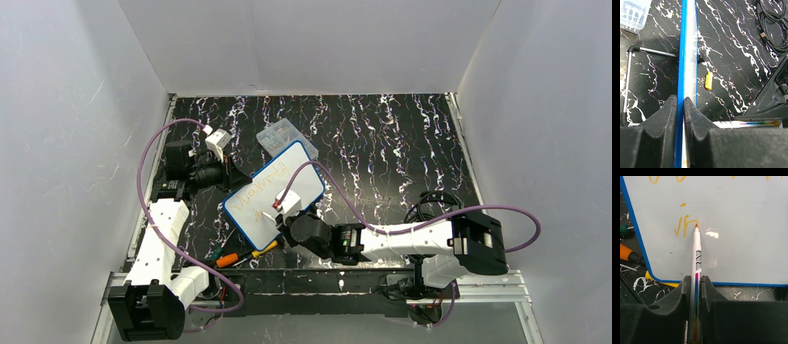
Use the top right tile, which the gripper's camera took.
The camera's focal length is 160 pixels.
**Question:** Along the line the hand is pointing, how far ahead of the fingertips does the small yellow cap located at (x=708, y=81) lie (inches)? Roughly is fine.
**Answer:** Estimated 6in.

**Question:** What's the forward offset of the metal hex key located at (x=627, y=82) from the fingertips along the tool axis (inches)? Roughly is fine.
**Answer:** 4in from the fingertips.

**Question:** Need the left-right offset of the metal hex key located at (x=627, y=82) wrt the fingertips. Answer in inches. Roughly is fine.
**Answer:** 4in left, approximately.

